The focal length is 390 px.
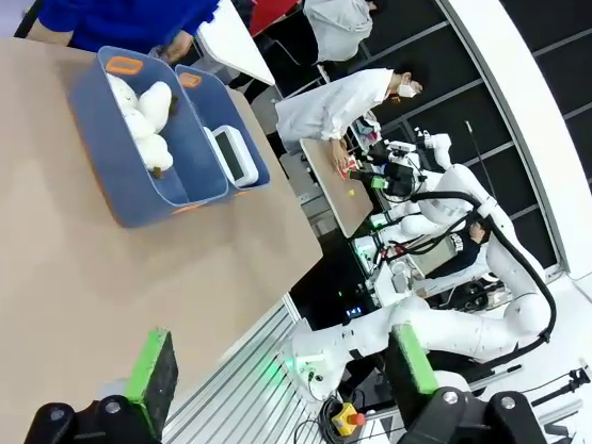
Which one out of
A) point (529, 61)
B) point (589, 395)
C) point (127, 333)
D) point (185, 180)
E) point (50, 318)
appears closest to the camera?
point (50, 318)

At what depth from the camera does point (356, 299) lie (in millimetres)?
2874

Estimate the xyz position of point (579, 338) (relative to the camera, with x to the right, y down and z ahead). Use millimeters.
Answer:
(2188, 867, 2310)

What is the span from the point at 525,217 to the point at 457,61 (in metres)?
1.88

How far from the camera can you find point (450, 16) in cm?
350.8

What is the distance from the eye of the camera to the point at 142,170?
1.555 ft

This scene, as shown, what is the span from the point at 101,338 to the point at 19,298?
115 mm

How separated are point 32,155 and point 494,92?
4.24m

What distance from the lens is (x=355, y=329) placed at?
1015 millimetres

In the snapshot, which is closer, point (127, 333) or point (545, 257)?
point (127, 333)

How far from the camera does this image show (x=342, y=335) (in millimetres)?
1020

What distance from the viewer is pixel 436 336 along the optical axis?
2.911 ft

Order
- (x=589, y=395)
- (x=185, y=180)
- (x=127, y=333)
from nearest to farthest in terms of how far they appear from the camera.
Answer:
(x=127, y=333), (x=185, y=180), (x=589, y=395)

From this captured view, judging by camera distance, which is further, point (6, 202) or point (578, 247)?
point (578, 247)

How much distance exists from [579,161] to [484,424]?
430.6 cm

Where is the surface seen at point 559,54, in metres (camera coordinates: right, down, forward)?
(2.675, -1.710, 3.018)

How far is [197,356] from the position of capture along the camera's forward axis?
1.797ft

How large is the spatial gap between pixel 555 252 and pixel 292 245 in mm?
3917

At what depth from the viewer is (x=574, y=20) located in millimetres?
2833

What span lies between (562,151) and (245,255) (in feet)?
12.71

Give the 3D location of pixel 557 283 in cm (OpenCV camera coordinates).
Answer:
(285.0, 64.7, 351.0)

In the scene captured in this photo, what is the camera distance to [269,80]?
1.66 m

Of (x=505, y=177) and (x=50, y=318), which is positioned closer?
(x=50, y=318)
